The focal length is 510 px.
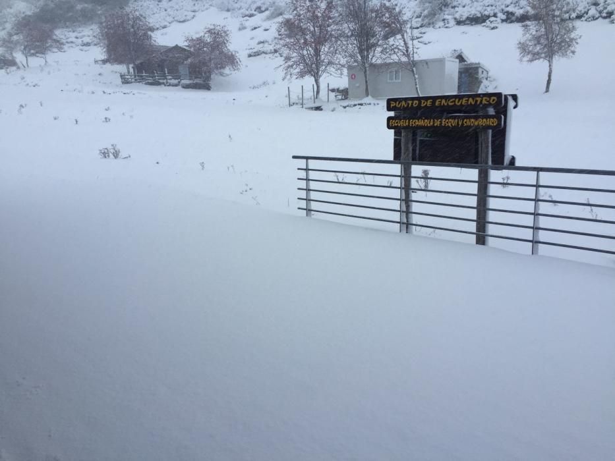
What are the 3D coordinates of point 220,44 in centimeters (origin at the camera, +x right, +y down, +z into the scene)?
(-968, -2071, 5669)

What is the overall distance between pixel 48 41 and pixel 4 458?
8559cm

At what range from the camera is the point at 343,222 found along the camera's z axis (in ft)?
32.3

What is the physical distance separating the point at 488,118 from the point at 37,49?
80641 mm

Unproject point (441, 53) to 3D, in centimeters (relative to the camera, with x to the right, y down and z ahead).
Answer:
(1109, -1465, 4203)

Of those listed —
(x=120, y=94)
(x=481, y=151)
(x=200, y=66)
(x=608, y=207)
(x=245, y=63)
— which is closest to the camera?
(x=608, y=207)

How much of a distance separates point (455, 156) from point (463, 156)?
13 centimetres

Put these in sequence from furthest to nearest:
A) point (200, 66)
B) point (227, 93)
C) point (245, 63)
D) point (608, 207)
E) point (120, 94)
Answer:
point (245, 63), point (200, 66), point (227, 93), point (120, 94), point (608, 207)

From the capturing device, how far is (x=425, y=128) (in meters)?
7.98

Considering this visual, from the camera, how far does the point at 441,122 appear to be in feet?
25.5

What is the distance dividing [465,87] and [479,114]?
125 ft

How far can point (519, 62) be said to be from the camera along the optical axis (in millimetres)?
47781

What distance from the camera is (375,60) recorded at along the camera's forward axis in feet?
138

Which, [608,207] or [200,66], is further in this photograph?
[200,66]

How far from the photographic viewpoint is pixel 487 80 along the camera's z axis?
43938 millimetres

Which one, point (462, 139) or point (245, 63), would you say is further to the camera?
point (245, 63)

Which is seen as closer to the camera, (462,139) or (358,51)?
(462,139)

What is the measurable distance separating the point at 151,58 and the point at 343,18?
24374 mm

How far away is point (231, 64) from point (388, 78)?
75.0 ft

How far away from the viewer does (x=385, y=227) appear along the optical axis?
31.5 feet

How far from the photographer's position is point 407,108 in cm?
809

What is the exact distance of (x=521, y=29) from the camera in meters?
62.5

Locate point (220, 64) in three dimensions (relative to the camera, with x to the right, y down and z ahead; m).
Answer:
(-9.52, -18.14, 55.78)
